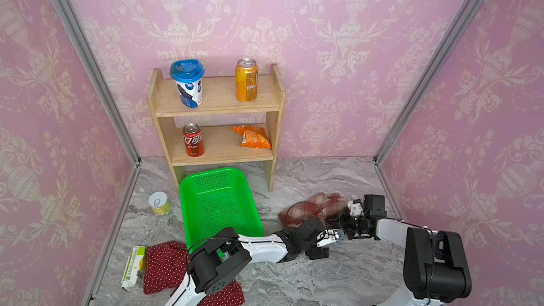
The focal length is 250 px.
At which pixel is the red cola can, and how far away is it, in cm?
(192, 134), 86.2 cm
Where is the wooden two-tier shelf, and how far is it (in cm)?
(203, 121), 109.8 cm
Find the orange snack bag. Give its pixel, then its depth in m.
(253, 136), 0.919 m
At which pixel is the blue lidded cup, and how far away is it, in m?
(187, 74), 0.690 m
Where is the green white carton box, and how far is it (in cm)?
(133, 272), 84.0 cm
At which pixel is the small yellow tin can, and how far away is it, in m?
(159, 203), 1.003 m
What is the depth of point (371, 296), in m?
0.83
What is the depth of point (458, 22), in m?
0.77
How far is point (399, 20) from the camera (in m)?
0.79
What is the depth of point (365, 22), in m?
0.80
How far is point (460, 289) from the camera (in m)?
0.47
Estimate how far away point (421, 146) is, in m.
0.99
